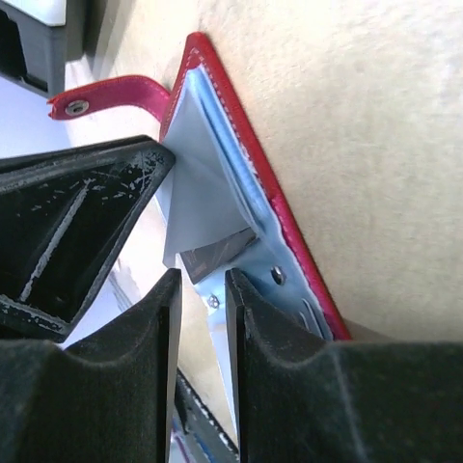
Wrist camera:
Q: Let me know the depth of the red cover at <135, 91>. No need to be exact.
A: 157 millimeters
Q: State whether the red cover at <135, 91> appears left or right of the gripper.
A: left
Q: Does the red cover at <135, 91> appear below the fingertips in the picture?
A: no
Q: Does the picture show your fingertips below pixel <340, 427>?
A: no
